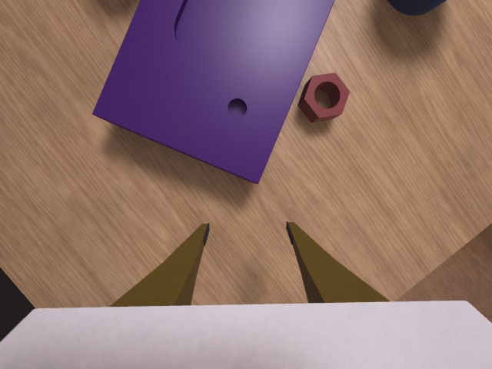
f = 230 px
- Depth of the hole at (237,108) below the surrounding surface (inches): 0.3
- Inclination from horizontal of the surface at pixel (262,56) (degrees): 0
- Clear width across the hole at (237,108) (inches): 0.6
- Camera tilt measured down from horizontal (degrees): 85
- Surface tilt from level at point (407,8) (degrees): 83
